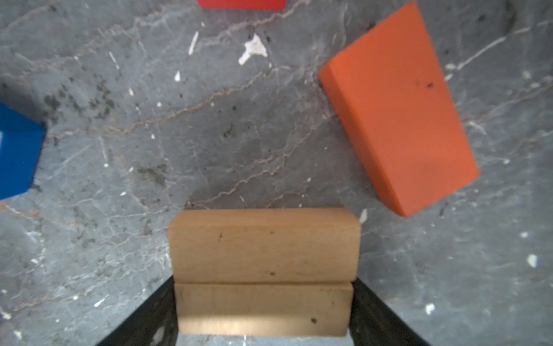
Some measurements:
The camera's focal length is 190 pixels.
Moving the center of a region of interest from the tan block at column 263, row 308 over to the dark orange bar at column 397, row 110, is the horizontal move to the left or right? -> right
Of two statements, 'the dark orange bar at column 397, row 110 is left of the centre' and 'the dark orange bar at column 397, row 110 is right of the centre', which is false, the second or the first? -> the first
